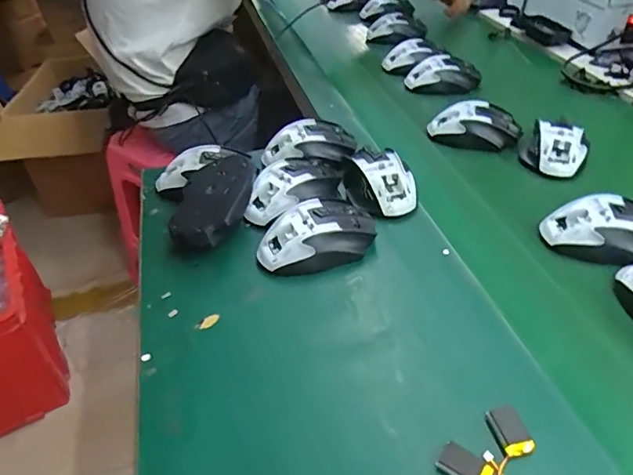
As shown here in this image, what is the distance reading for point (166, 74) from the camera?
0.996 metres

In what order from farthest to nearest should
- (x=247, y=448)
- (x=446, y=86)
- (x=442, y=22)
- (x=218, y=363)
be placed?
(x=442, y=22)
(x=446, y=86)
(x=218, y=363)
(x=247, y=448)

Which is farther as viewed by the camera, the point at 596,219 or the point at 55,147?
the point at 55,147

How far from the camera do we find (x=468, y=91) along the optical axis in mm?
767

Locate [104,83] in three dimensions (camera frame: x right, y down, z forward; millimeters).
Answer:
(-800, -581, 1832)

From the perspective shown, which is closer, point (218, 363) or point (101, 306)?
point (218, 363)

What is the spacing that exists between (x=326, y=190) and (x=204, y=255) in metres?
0.153

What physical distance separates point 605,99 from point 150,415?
772 mm

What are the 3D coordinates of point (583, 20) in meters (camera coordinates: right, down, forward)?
(0.469, -0.381, 0.853)

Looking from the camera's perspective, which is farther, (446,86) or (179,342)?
(446,86)

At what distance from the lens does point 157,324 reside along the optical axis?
1.393ft

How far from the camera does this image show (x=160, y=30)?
1.004m

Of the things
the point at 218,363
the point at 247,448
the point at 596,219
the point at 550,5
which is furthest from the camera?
the point at 550,5

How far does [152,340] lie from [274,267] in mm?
126

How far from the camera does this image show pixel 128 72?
103.6 centimetres

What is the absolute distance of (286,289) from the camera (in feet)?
1.476

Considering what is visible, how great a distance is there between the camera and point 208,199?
19.41 inches

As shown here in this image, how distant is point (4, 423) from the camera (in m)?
1.159

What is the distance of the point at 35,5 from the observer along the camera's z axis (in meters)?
2.157

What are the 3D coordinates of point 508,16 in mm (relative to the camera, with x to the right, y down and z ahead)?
(406, -465, 1024)

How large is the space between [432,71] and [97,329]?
123.5 cm

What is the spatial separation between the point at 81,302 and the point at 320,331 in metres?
1.382

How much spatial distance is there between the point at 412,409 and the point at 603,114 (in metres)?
0.631
